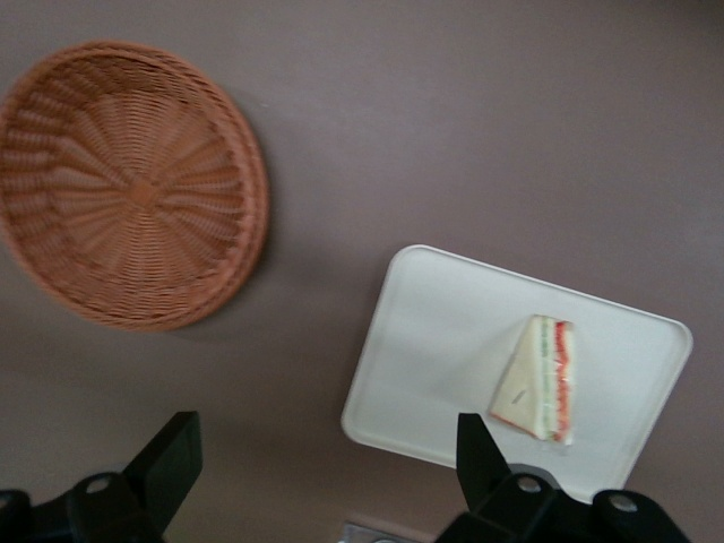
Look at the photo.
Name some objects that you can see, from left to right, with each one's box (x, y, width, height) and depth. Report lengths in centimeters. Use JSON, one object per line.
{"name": "brown wicker basket", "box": [0, 42, 268, 288], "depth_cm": 49.2}
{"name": "white rectangular tray", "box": [342, 245, 350, 256], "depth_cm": 52.8}

